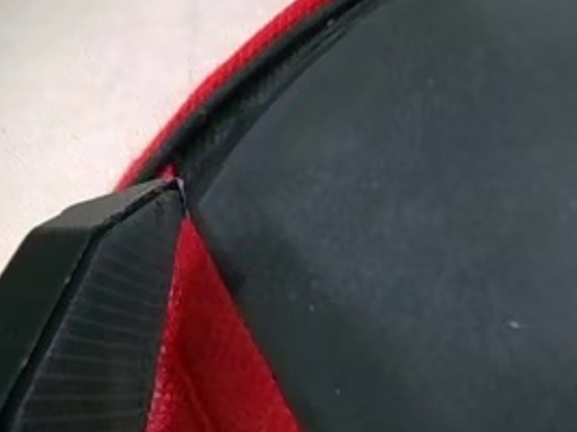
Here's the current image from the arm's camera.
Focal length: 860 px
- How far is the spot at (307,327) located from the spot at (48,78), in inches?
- ~2.8 in
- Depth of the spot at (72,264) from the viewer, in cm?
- ~7.6 cm
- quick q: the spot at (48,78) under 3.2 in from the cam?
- No
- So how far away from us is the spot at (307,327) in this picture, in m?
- ~0.106 m
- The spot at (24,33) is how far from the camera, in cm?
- ~15.4 cm
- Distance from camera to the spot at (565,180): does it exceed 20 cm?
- No
